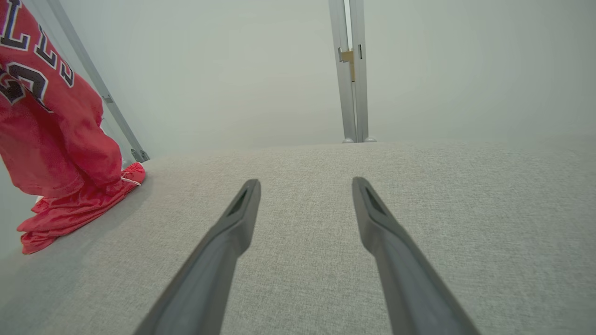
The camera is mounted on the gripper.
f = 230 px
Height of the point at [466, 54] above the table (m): 0.073
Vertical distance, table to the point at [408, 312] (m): 0.119
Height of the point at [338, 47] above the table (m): 0.132
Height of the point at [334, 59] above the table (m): 0.107
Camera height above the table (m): 0.184
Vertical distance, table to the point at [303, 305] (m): 0.000
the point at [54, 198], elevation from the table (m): 0.046
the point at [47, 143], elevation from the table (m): 0.128
